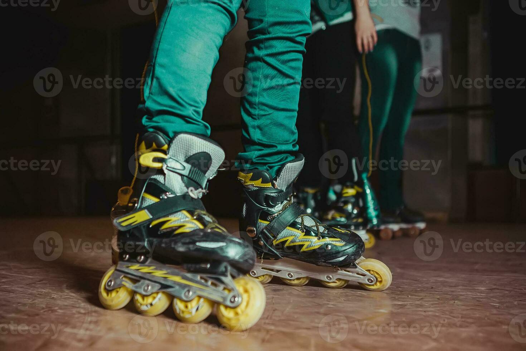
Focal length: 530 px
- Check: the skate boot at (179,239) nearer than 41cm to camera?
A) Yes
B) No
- B
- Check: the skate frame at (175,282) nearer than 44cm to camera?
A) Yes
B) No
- B
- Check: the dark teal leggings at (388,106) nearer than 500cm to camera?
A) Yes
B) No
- A
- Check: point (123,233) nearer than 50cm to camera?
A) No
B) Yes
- A
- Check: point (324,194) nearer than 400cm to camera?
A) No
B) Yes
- B
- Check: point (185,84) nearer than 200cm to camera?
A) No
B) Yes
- B
